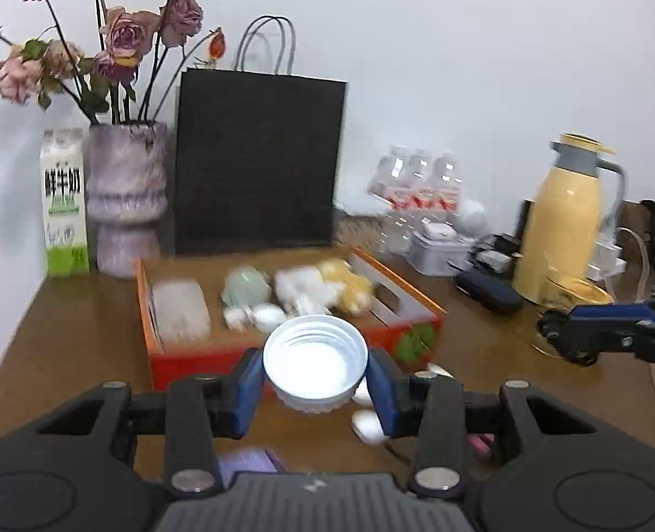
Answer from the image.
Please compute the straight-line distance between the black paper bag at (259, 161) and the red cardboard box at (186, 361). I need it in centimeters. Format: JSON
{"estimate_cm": 36.1}
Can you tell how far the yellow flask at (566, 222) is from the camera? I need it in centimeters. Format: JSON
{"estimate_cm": 62.2}
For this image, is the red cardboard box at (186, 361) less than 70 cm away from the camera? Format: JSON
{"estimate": true}
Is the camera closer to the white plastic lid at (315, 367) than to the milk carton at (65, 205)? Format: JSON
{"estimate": true}
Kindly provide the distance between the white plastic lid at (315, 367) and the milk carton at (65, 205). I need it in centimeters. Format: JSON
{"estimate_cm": 57.3}
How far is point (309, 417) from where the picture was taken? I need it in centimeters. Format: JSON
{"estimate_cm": 38.2}
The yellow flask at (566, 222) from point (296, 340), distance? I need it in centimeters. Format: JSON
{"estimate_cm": 64.0}
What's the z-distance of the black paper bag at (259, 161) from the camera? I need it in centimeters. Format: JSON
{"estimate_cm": 60.7}
